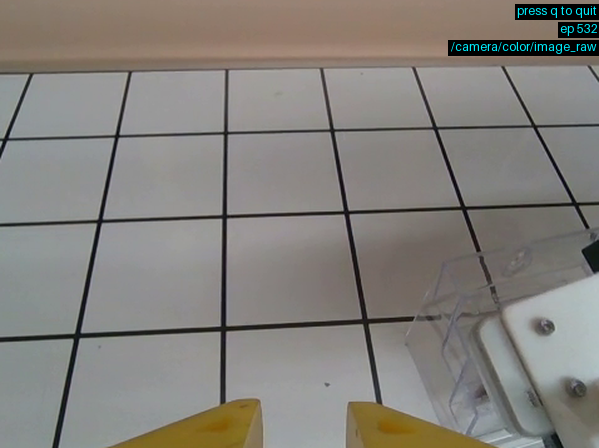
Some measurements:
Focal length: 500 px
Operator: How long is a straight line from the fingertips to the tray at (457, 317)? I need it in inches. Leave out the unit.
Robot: 11.2
